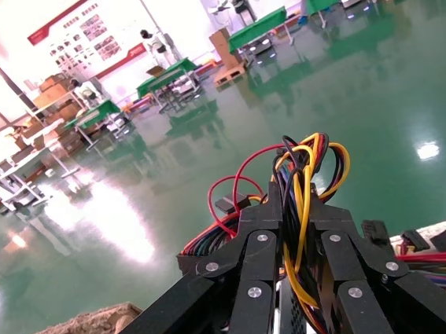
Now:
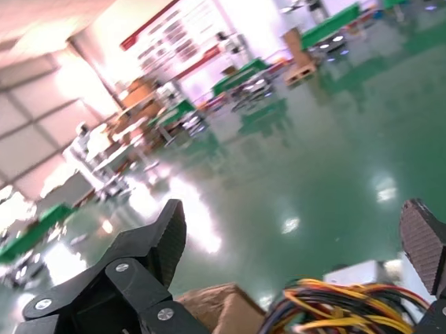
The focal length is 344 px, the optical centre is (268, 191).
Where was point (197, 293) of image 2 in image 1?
[86, 318]
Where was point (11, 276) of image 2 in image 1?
out of view
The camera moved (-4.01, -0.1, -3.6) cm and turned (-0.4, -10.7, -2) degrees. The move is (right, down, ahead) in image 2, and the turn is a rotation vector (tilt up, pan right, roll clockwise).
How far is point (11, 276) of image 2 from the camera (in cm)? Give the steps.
Match in image 1: out of view, so can't triangulate
Depth ≈ 400.1 cm
